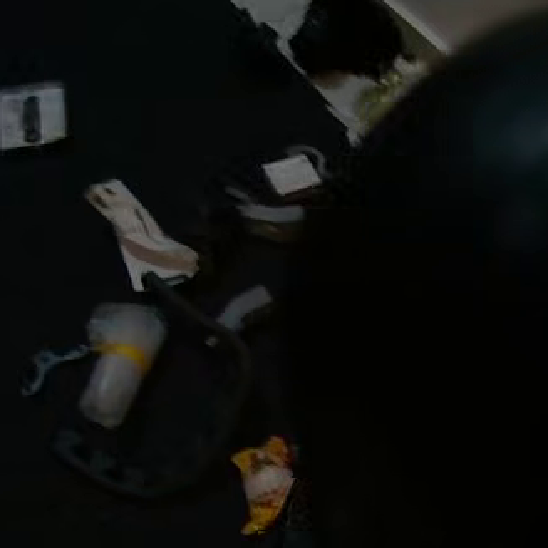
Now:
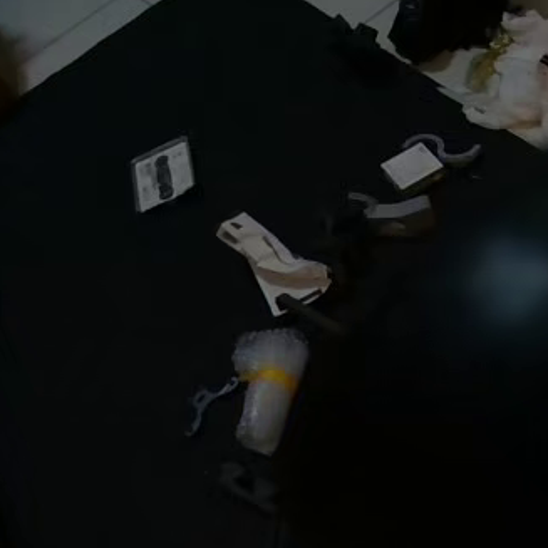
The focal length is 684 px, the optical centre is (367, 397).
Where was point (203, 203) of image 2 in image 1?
[72, 157]
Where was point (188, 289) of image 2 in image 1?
[44, 244]
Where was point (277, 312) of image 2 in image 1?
[139, 288]
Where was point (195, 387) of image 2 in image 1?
[38, 346]
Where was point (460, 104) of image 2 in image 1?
[344, 127]
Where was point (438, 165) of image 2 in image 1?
[316, 179]
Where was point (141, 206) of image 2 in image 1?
[2, 144]
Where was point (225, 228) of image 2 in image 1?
[96, 191]
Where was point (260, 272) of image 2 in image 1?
[126, 244]
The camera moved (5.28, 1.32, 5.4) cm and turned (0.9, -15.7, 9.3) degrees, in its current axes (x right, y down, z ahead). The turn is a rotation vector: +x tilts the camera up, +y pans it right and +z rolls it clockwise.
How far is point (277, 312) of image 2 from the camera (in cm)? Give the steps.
Same point in image 1: (139, 288)
Lens distortion: small
With the camera's turn undone = (139, 288) rotated by (-0.9, 15.7, -9.3) degrees = (321, 326)
Parallax in x = 321 - 277 = 44 px
Pixels from centre = 321 - 367 = -46 px
Depth = (focal length · move right - pixels from centre · move ahead) / parallax = (684 · 5.28 - (-46) · 5.4) / 44 = (3611.52 - (-248.4)) / 44 = 3859.92 / 44 = 87.7 cm
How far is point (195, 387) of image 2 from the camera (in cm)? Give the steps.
Same point in image 1: (38, 346)
Lens distortion: small
With the camera's turn undone = (38, 346) rotated by (-0.9, 15.7, -9.3) degrees = (243, 395)
Parallax in x = 243 - 195 = 48 px
Pixels from centre = 243 - 367 = -124 px
Depth = (focal length · move right - pixels from centre · move ahead) / parallax = (684 · 5.28 - (-124) · 5.4) / 48 = (3611.52 - (-669.6)) / 48 = 4281.12 / 48 = 89.2 cm
